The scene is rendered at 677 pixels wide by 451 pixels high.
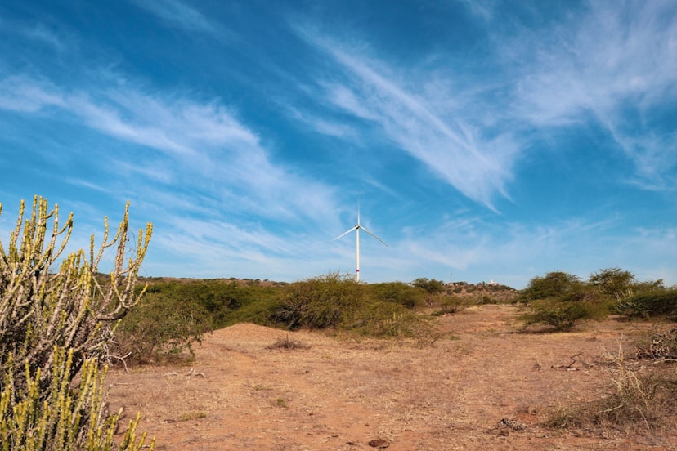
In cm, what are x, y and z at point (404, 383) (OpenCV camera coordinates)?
(124, 300, 1061)

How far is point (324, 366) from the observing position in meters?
12.9

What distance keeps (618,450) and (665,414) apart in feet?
4.57

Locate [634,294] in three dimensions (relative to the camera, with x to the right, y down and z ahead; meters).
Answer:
(12.15, 2.86, 23.23)

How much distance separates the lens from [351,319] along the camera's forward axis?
21.3 meters

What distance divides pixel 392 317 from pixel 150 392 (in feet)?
39.6

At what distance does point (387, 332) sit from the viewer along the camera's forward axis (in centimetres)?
1910

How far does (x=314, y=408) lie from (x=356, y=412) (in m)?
0.69

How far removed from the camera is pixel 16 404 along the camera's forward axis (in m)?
4.08

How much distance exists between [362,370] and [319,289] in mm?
11181

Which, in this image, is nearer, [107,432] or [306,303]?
[107,432]

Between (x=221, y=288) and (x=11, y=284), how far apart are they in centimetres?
2286

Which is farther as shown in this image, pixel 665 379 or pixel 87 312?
pixel 665 379

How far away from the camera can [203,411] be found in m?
8.14

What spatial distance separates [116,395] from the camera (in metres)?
8.81

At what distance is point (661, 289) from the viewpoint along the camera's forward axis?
2286cm

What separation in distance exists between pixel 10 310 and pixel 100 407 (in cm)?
103

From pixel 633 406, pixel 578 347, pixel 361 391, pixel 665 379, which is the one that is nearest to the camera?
pixel 633 406

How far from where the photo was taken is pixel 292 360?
1397 centimetres

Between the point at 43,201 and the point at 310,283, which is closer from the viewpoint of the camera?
the point at 43,201

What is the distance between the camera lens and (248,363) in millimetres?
13529

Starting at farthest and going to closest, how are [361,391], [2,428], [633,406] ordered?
[361,391]
[633,406]
[2,428]

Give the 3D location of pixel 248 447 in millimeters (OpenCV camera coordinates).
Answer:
(-1042, 2586, 6484)
